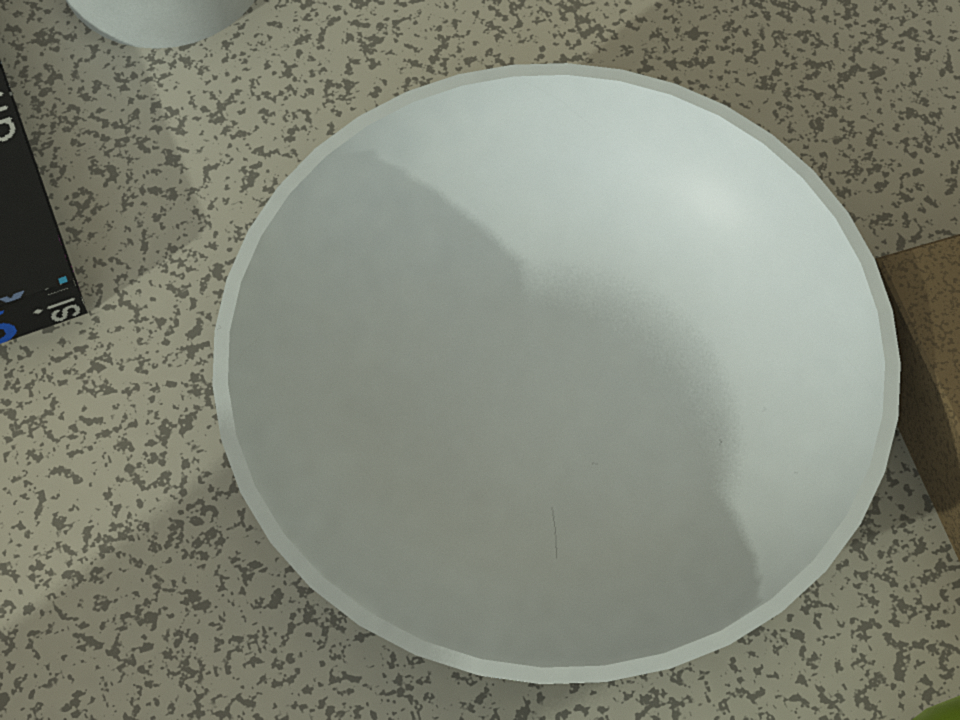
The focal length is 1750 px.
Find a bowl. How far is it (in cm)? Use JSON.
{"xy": [556, 373], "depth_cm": 37.4}
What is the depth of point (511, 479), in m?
0.364
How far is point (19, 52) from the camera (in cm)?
41.6
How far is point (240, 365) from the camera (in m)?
0.348
